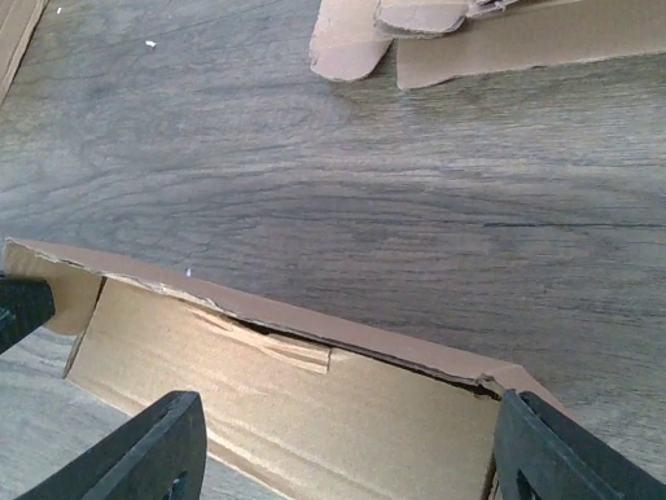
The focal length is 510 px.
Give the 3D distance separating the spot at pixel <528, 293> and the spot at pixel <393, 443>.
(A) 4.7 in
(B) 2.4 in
A
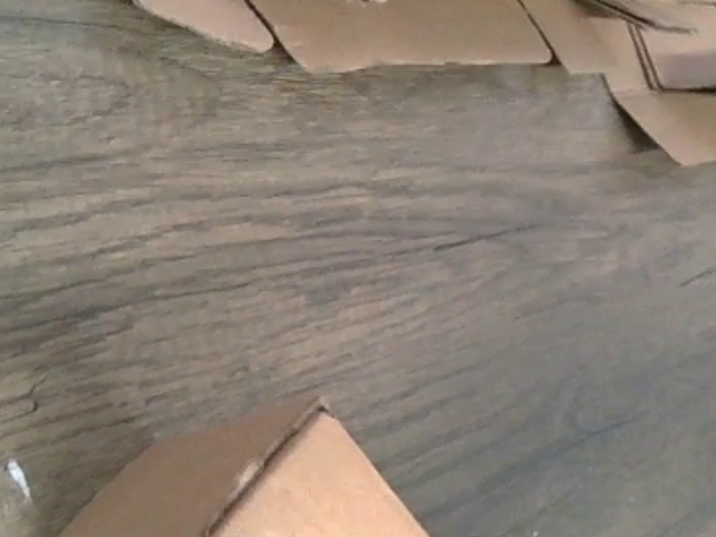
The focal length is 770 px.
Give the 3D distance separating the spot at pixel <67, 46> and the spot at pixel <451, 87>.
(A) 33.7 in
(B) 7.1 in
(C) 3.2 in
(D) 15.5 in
B
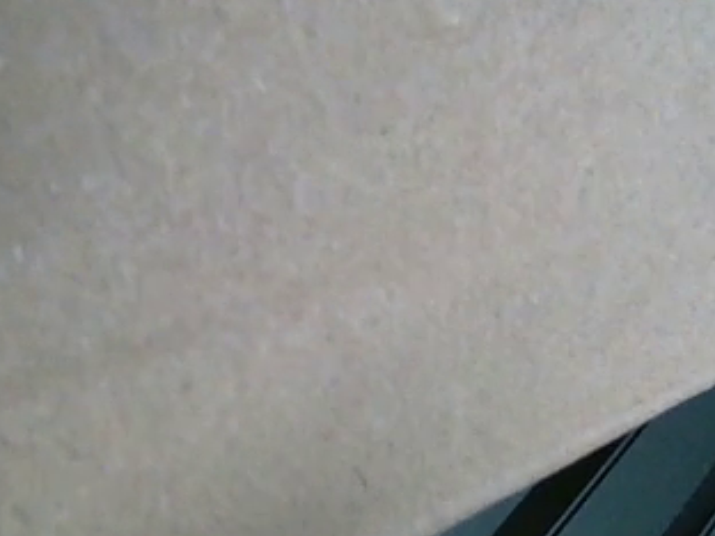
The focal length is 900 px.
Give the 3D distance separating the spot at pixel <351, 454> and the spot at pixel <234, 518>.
0.5 in.
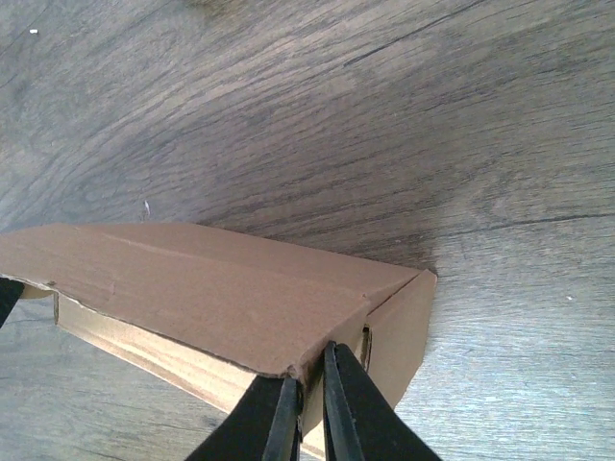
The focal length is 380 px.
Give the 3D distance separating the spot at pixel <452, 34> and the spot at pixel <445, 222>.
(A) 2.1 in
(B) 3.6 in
B
